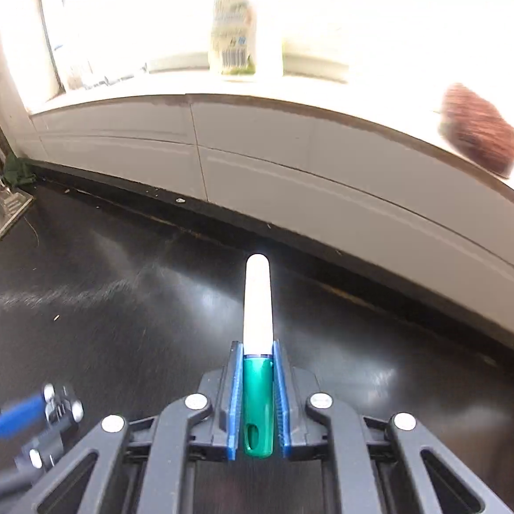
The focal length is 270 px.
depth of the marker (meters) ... 0.12
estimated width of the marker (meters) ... 0.01
